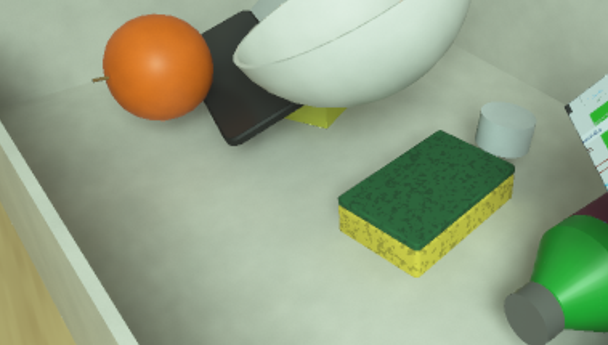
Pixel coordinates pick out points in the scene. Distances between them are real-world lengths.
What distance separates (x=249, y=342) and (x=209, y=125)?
0.22 meters

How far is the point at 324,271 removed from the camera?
0.44 meters

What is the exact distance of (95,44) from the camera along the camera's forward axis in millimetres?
629

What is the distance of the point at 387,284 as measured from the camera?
42.3 centimetres

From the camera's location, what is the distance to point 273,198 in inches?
19.56

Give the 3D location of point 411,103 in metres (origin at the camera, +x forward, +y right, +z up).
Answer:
(0.581, 0.090, 0.057)

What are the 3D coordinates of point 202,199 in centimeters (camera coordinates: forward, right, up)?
(50.2, -6.5, -1.7)

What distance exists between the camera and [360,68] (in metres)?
0.39

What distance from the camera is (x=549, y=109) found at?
1.831 feet

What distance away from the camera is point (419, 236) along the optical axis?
41.1cm

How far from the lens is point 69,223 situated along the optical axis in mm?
494

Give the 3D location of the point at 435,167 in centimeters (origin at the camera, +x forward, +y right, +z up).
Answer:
(46.2, 8.8, 0.3)

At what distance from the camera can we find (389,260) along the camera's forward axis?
43.4 centimetres
